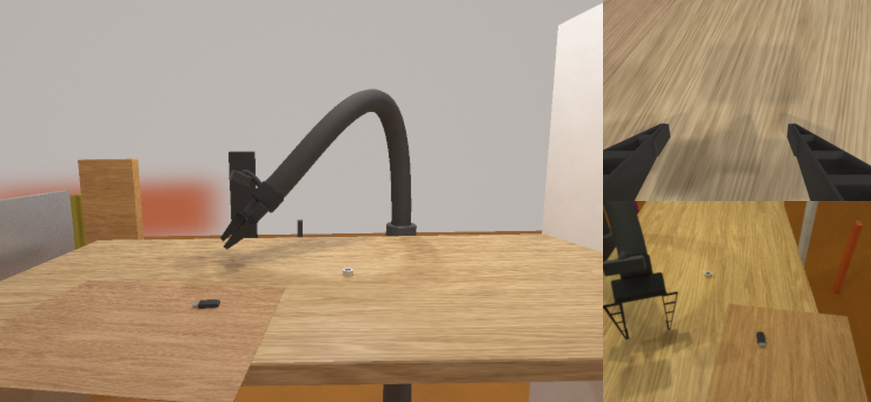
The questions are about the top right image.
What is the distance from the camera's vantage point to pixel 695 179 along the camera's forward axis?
16.1cm

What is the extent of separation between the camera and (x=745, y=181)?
6.24 inches

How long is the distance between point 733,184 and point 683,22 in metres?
0.182

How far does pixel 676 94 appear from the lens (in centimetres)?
19.4

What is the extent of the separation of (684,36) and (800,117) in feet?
0.492

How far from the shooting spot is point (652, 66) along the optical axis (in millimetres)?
209

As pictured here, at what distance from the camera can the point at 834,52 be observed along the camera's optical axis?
0.675ft

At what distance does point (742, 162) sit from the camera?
165 millimetres

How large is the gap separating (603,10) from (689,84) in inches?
5.98

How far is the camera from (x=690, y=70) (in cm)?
20.5

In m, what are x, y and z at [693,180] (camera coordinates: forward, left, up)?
(0.161, 0.034, -0.064)

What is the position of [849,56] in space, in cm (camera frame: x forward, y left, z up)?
(20.3, -11.6, 4.5)

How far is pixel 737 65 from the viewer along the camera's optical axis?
0.672ft

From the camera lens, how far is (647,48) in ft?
0.719

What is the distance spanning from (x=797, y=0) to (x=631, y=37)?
0.195 m

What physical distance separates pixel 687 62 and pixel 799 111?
120mm

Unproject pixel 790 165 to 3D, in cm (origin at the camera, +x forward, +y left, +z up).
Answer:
(16.2, -4.3, -5.3)

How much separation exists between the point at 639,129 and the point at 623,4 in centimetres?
16.5
